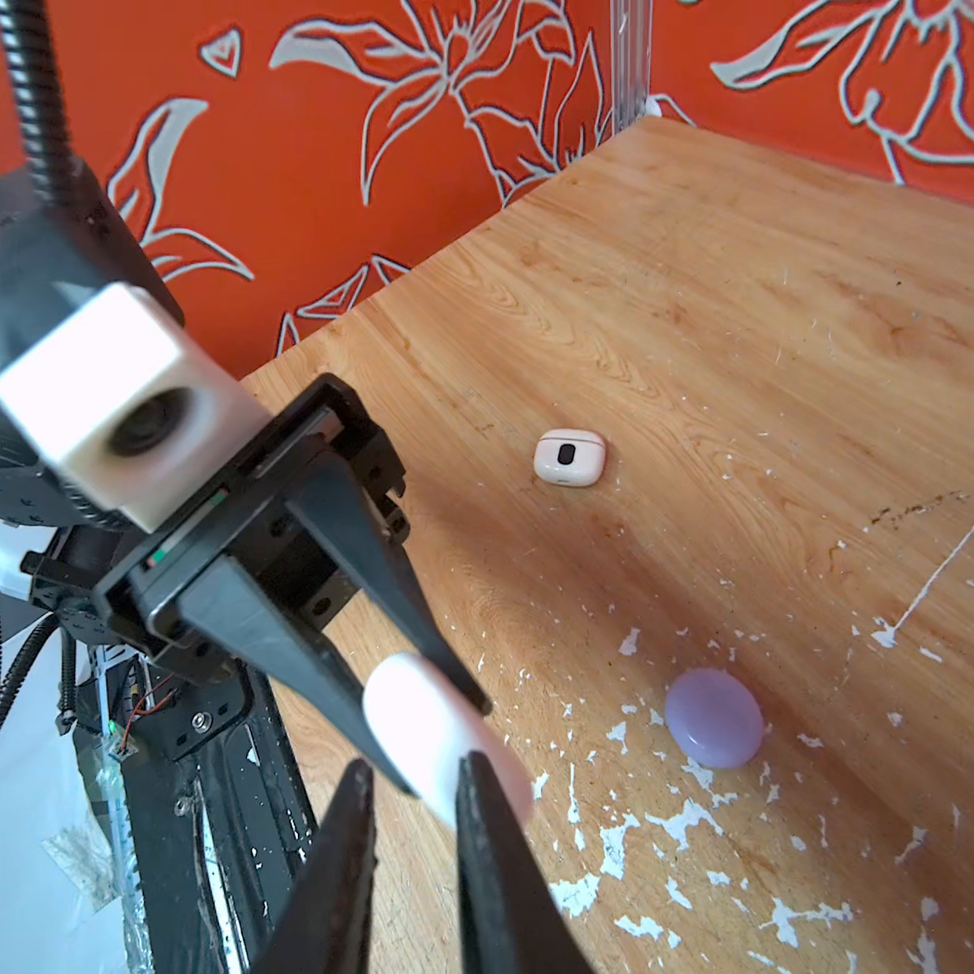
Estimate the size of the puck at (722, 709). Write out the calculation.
True size ≈ 4.9 cm
Opposite edges: (682, 750), (745, 687)
Size in pixels = √((745 − 682)² + (750 − 687)²) = 89 px
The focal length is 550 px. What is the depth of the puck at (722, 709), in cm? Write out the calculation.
Depth = focal length × true size / size in pixels = 550 × 4.9 / 89 = 30.3 cm
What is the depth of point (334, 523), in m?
0.16
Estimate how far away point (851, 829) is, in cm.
27.7
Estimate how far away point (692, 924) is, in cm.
27.4
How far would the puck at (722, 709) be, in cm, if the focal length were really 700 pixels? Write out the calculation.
Depth = focal length × true size / size in pixels = 700 × 4.9 / 89 = 38.5 cm
